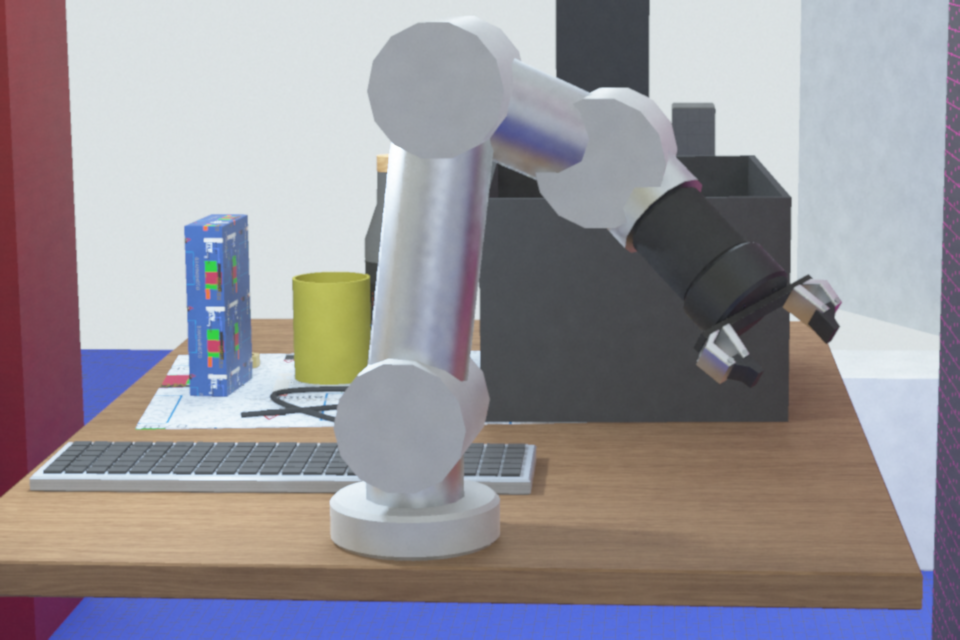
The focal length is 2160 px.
> Compare the depth of the mug seen at [331, 326] and the keyboard seen at [248, 467]; which is closer to the camera?
The keyboard
> Point [94, 465] nearer to the lens than the box seen at [218, 304]?
Yes
> Which is at less depth: point [95, 574] or point [837, 22]?
Point [95, 574]
> What's the distance to point [932, 151] from the camera position?
7.02m
> farther from camera: point [743, 409] than point [390, 430]?
Yes
> Point [95, 574] and the box seen at [218, 304]: distance?
0.61m
